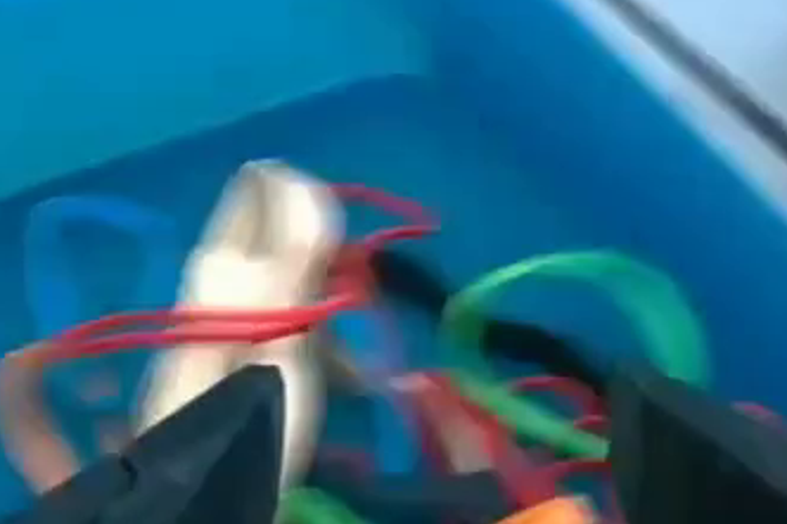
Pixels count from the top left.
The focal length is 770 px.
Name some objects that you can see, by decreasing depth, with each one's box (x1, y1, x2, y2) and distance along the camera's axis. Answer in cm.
1. black plastic part: [370, 249, 609, 394]; 23.5 cm
2. blue cable: [24, 194, 183, 337]; 23.1 cm
3. red cable: [45, 185, 439, 363]; 22.2 cm
4. green cable tie: [441, 251, 709, 458]; 21.6 cm
5. blue cable: [332, 311, 420, 474]; 20.4 cm

